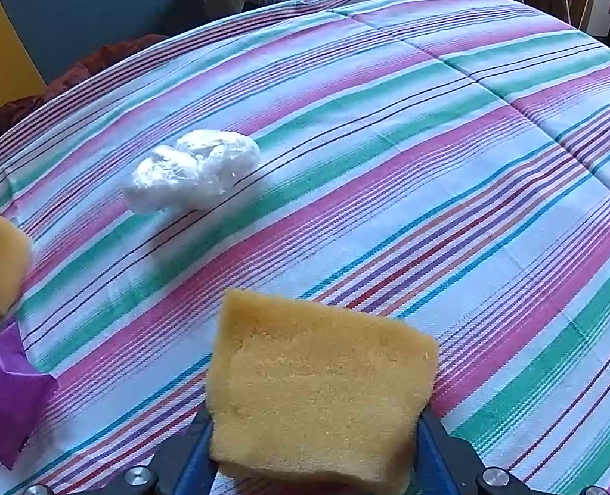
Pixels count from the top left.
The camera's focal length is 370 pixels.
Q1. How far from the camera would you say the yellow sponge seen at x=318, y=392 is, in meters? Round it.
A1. 0.10 meters.

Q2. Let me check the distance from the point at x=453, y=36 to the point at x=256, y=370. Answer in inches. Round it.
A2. 12 inches.

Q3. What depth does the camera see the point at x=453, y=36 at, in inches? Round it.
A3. 10 inches.

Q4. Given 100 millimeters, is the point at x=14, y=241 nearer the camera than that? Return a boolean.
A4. False

